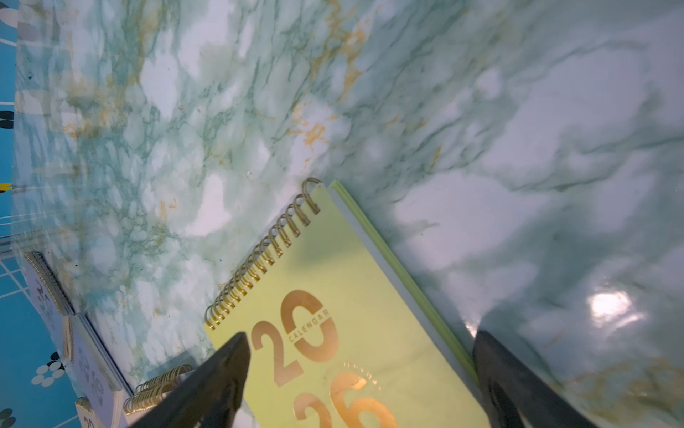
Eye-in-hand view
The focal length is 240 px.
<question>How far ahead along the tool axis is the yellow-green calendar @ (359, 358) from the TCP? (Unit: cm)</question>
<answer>1.4cm</answer>
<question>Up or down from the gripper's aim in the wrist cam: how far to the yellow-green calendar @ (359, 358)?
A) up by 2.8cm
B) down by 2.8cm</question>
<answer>B</answer>
